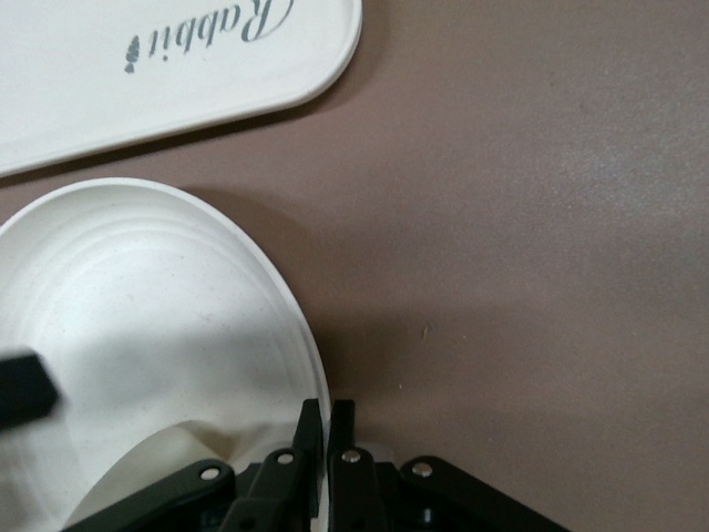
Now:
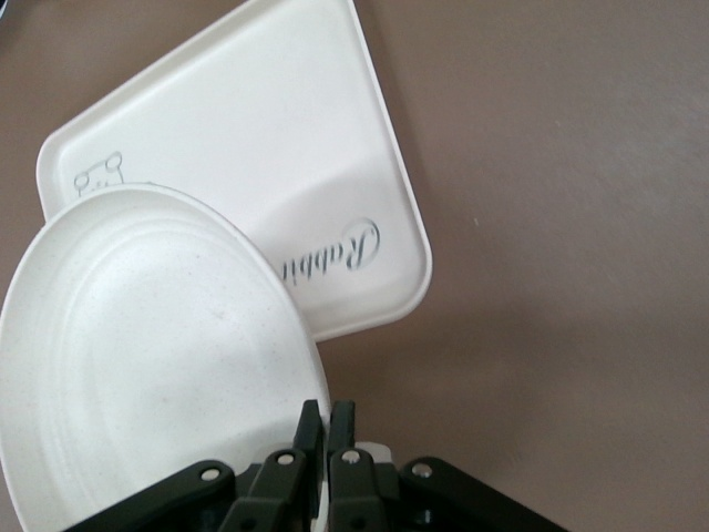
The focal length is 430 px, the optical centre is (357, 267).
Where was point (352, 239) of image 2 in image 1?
[255, 1]
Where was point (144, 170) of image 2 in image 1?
out of view
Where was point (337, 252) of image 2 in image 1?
[231, 16]
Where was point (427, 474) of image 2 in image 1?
on the gripper
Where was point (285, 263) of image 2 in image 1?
[156, 28]
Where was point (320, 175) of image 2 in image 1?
out of view
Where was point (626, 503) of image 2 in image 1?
[574, 393]
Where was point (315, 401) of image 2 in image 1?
on the gripper
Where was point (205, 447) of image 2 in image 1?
out of view
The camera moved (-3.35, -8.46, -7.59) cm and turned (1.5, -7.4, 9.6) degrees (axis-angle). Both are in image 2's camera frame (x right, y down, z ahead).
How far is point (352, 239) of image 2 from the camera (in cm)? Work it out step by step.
Match in image 1: (255, 1)
Lens distortion: small
With the camera's turn undone = (255, 1) rotated by (-1.5, 7.4, -9.6) degrees = (273, 39)
Shift in y = 39 − 239 = -200 px
Pixels from centre = 39 − 267 = -228 px
Depth = (focal length × move down − pixels from centre × move ahead) ÷ shift = (430 × (-8.46) − (-228) × (-7.59)) ÷ (-200) = (-3637.8 − 1730.52) ÷ (-200) = -5368.32 ÷ (-200) = 26.8 cm
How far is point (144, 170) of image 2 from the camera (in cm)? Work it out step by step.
Match in image 1: out of view, so can't triangulate
Estimated depth ≈ 32.3 cm
